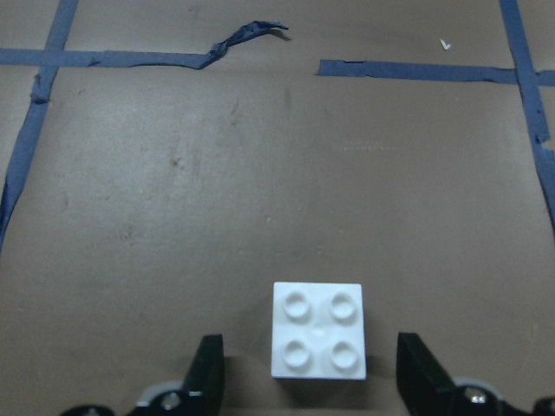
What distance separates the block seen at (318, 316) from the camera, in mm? Around 141 mm.
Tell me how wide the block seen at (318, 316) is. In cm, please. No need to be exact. Around 3 cm.
